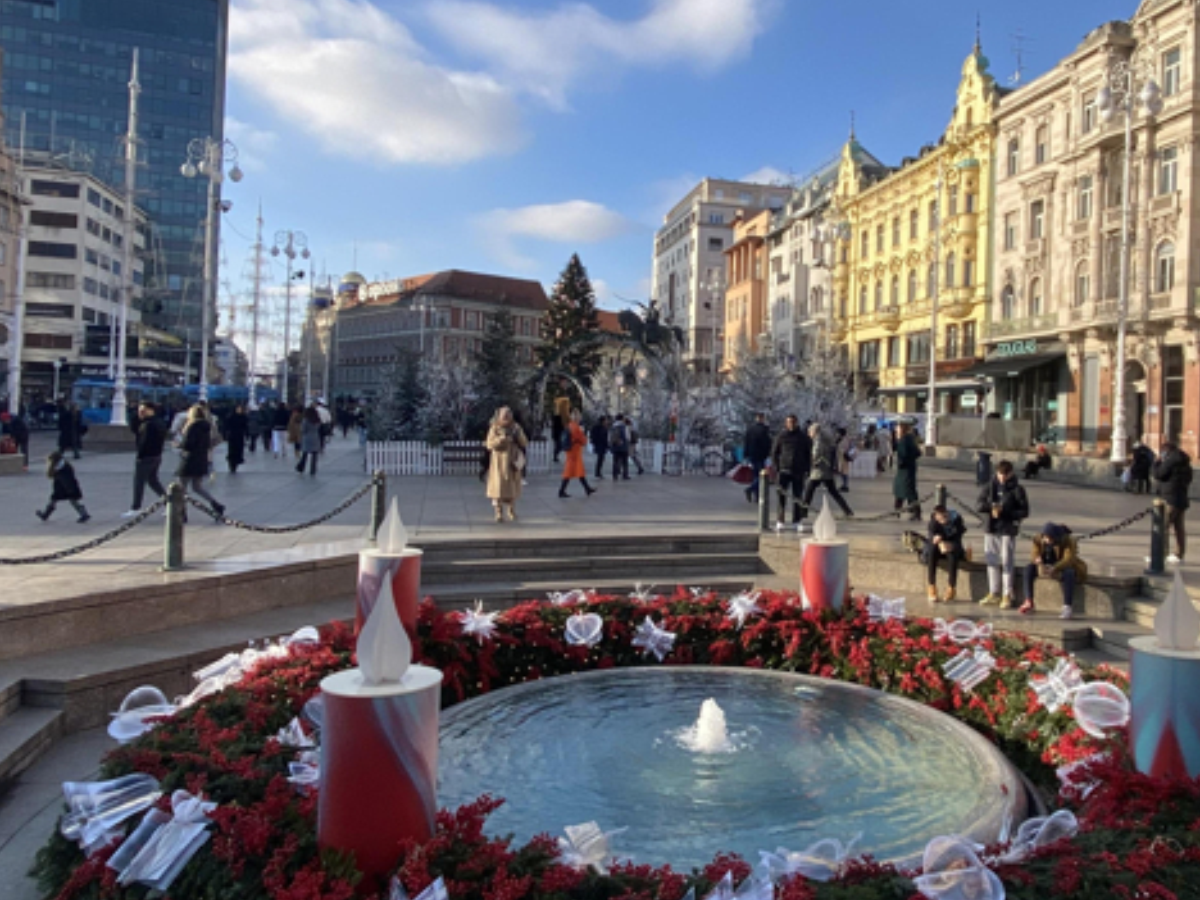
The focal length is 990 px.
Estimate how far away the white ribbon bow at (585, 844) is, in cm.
388.3
